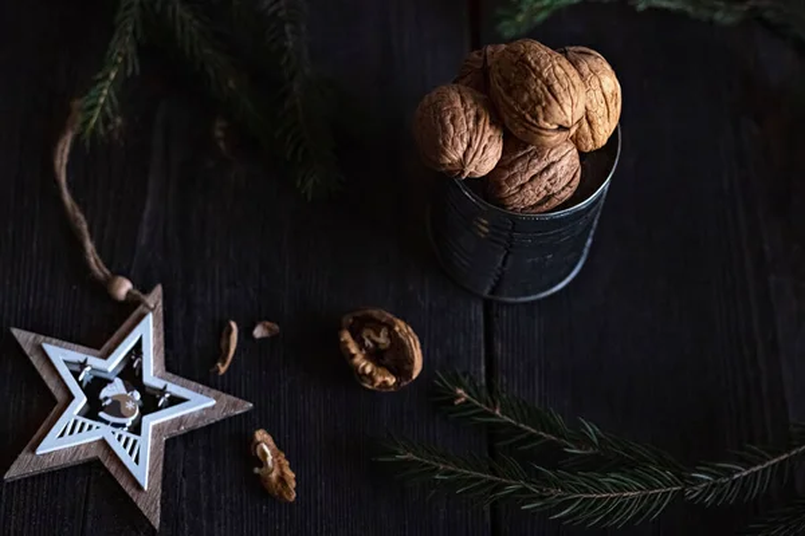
the walnut half shell near 380,350 camera distance = 669 mm
the hanging loop of twine near 81,221 depth value = 680 mm
the metal tin cup near 519,236 depth (from camera) = 621 mm
sensor-to-spot at pixel 675,280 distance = 688 mm
depth of the green fir sprig near 537,424 = 647 mm
